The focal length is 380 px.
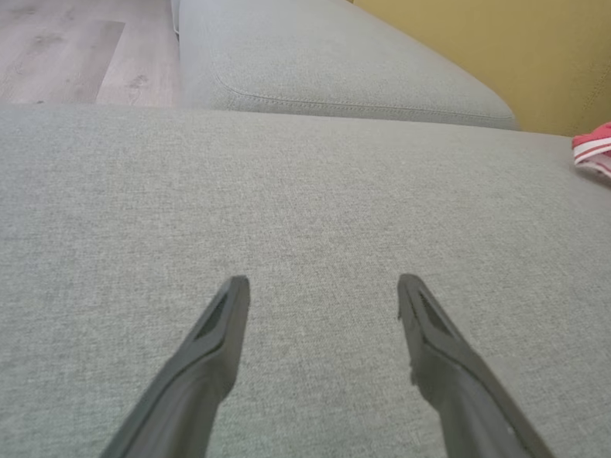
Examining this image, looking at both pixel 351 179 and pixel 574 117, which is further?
pixel 574 117

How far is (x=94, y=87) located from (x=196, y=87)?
0.87 metres

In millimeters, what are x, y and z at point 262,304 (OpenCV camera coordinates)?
(-19, 34, 167)

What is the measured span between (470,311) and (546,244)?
9.9 cm

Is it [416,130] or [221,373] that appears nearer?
[221,373]

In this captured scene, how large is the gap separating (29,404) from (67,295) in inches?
1.84

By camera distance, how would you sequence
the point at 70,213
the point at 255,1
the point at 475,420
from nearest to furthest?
1. the point at 475,420
2. the point at 70,213
3. the point at 255,1

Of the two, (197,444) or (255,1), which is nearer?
(197,444)

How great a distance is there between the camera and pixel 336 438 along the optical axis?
12.8 centimetres

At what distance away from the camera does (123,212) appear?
7.94 inches

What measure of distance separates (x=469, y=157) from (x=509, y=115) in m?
0.42

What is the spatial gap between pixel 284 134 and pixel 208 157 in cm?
8.1

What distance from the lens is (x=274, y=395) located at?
13.6 cm

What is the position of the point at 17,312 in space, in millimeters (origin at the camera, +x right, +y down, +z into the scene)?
(-113, 33, 147)

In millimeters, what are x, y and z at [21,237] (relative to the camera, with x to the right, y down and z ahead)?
(-132, 4, 178)

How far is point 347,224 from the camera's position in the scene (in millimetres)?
220

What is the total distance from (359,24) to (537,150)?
0.64 meters

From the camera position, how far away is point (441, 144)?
1.168 feet

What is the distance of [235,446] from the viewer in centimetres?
12.2

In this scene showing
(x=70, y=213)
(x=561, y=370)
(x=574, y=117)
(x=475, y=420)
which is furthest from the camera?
(x=574, y=117)

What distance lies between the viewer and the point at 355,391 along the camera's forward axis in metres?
0.14

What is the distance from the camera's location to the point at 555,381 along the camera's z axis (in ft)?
0.53

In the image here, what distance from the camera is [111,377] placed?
133 millimetres
